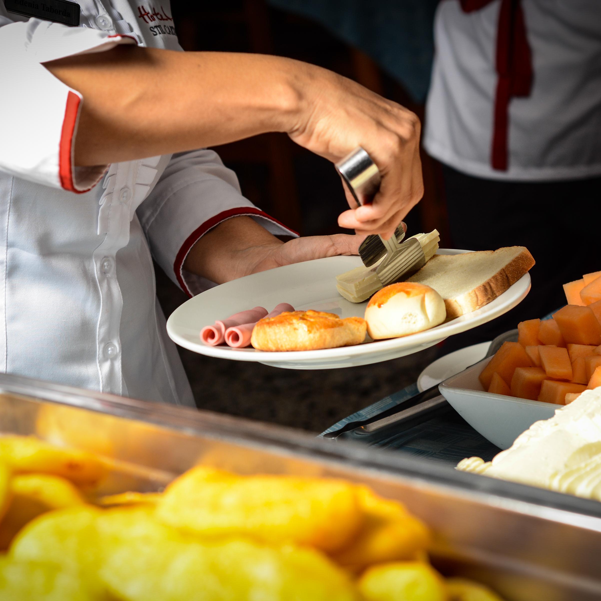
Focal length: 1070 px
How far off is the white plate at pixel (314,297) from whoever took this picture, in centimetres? 84.3 centimetres
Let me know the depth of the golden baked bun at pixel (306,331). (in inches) 27.9 inches
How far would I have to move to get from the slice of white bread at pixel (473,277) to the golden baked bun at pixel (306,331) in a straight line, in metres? 0.156 metres
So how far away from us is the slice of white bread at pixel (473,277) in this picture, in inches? 31.3 inches
